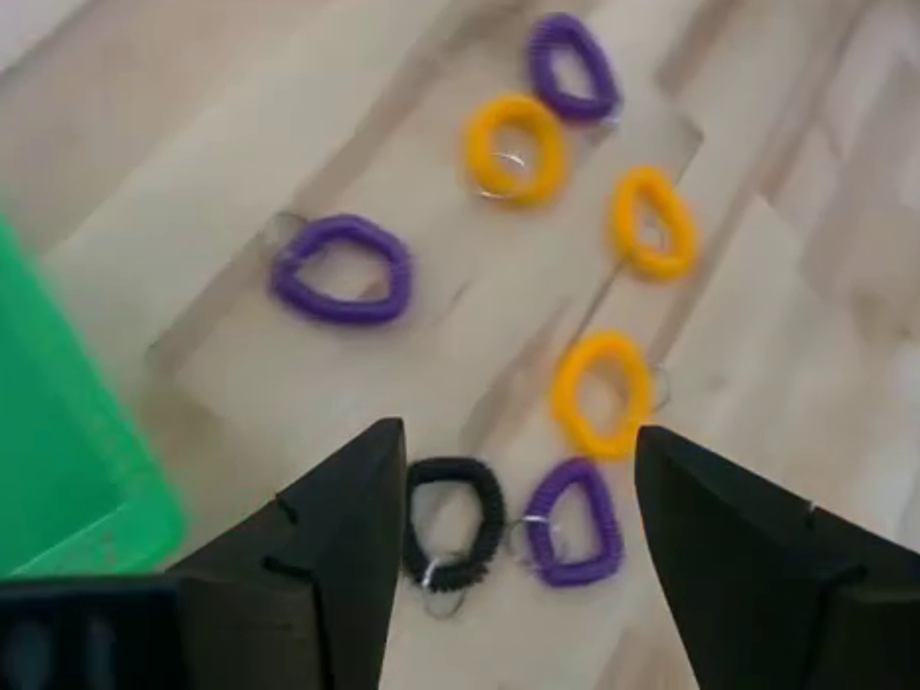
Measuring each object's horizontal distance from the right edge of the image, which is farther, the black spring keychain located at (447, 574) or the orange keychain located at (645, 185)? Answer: the black spring keychain
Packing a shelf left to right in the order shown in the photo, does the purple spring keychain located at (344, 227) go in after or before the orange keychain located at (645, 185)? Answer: before
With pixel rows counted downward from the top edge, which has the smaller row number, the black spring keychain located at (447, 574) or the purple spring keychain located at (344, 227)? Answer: the purple spring keychain
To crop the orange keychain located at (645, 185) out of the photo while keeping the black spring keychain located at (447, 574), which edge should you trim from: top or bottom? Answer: top
